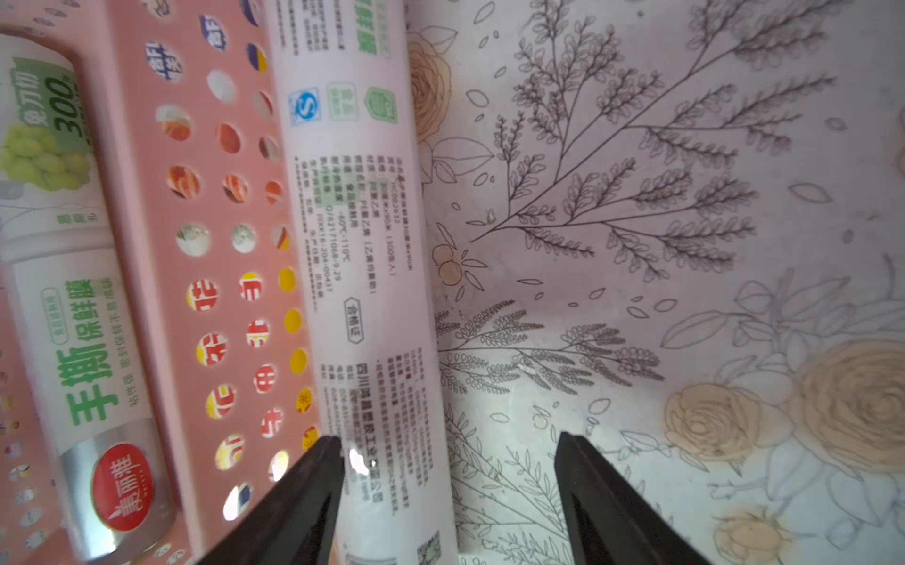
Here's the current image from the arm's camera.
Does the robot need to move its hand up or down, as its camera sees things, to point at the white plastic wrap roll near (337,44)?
up
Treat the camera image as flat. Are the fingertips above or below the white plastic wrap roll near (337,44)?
below
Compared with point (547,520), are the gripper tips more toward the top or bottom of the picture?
top
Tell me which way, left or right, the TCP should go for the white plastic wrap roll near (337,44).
left
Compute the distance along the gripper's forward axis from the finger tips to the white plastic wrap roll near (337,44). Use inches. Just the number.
2
